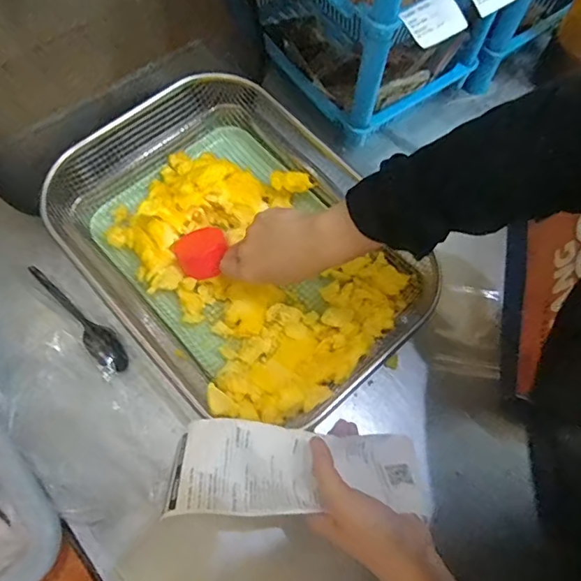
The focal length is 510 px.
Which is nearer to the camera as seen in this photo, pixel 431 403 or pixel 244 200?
pixel 431 403

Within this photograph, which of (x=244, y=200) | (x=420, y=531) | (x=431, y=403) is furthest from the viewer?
(x=244, y=200)

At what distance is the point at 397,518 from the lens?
14.46 inches

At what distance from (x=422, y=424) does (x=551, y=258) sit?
20.6cm

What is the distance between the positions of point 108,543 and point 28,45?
59.3cm

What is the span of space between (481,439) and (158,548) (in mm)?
317

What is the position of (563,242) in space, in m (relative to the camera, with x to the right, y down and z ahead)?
(0.259, -0.045, 0.483)

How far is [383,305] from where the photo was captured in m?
0.505

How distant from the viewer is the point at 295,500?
0.391m

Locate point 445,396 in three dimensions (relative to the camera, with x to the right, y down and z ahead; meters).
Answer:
(0.158, 0.108, 0.517)

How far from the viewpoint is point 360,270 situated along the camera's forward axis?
0.537 metres

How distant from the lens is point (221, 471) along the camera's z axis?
384 mm

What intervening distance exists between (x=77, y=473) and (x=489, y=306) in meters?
0.443

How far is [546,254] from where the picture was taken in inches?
19.96

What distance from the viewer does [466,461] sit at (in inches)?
19.05

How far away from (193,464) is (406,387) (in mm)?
235

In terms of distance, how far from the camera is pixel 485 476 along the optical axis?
1.563 ft

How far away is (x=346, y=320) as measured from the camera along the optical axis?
0.508 m

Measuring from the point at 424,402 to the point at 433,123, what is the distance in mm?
360

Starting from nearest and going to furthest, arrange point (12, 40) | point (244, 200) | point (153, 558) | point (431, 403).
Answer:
point (153, 558), point (431, 403), point (244, 200), point (12, 40)

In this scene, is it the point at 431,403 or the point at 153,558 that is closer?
the point at 153,558

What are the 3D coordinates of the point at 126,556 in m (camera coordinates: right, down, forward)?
(-0.143, 0.233, 0.445)
